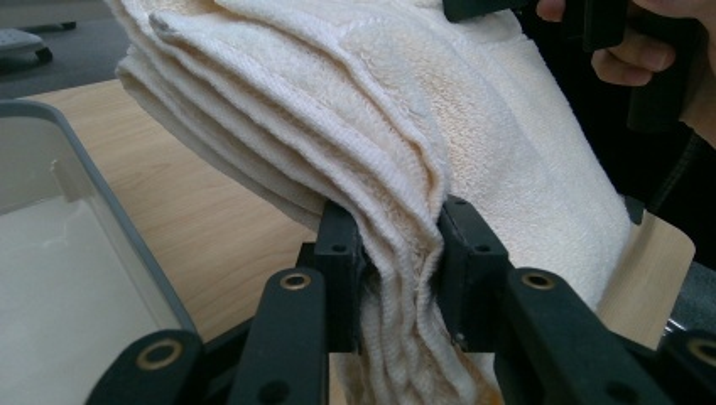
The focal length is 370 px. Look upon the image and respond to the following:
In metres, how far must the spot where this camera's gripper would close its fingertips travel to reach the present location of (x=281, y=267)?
0.20

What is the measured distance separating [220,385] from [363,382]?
4.4 centimetres

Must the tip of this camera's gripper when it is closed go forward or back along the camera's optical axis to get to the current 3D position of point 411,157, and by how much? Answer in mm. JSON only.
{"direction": "back", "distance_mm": 22}

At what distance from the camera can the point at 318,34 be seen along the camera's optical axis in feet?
0.30

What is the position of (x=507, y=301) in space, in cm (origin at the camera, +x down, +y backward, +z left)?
(1.9, -7.0, -2.8)

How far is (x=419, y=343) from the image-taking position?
0.294ft

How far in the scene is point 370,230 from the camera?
89mm

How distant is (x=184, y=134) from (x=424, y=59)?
0.239ft

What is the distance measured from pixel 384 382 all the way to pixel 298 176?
5.5 centimetres

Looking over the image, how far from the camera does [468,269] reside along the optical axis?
0.07 meters

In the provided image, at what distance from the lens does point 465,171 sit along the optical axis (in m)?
0.11

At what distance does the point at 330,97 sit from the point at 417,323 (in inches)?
2.26

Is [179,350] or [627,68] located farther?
[627,68]

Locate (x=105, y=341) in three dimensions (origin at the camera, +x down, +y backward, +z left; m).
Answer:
(0.089, -0.232, 0.162)

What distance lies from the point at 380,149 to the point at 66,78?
70.65 inches

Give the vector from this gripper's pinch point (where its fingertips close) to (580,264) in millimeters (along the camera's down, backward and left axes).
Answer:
(15, -19, -71)

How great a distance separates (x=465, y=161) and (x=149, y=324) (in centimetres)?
23.6

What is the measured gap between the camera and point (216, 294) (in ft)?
0.89

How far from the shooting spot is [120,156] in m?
0.36

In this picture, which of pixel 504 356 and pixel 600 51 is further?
pixel 600 51

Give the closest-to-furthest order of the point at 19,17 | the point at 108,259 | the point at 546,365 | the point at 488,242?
the point at 546,365, the point at 488,242, the point at 108,259, the point at 19,17

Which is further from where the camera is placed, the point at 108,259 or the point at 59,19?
the point at 59,19

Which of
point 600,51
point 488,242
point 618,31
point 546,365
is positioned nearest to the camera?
point 546,365

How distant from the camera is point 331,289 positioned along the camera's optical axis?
0.07 metres

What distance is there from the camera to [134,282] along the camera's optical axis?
261 mm

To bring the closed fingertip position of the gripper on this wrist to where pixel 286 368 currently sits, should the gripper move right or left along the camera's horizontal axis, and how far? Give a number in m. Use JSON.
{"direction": "left", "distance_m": 0.019}

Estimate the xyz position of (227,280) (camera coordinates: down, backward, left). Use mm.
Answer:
(59, -278, 100)
